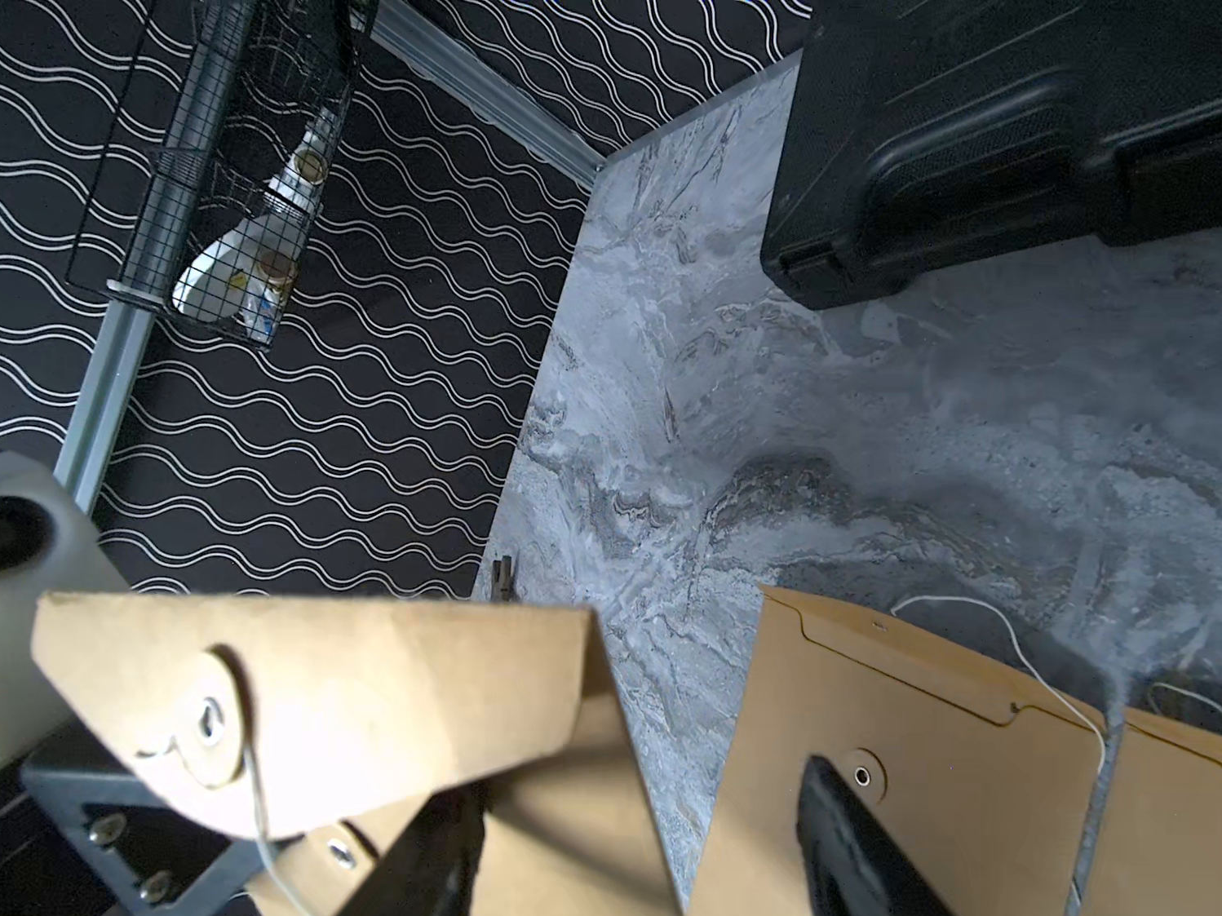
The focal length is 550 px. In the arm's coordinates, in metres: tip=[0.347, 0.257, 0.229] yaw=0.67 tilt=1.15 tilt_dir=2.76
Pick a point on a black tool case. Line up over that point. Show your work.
Black tool case: pixel (990, 127)
Where the gripper would land: (1037, 780)
Error right in the image ≈ 0.066 m, ignoring height (the point only appears left of the landing spot because of the viewpoint)
Error up in the image ≈ 0.249 m
Image right, in the arm's axes = (cos(yaw), sin(yaw)) = (cos(0.67), sin(0.67)) = (0.784, 0.621)
Image up, in the arm's axes = (-sin(yaw), cos(yaw)) = (-0.621, 0.784)
Move = error right × image right + error up × image up = 0.066 × (0.784, 0.621) + 0.249 × (-0.621, 0.784) = (-0.103, 0.236) m
Target = tip + move = (0.347, 0.257) + (-0.103, 0.236) = (0.244, 0.493) m
Length of the move = √((-0.103)² + 0.236²) = 0.257 m
Lined up before moving (within 0.02 m)? 0.257 ≥ 0.02, so no
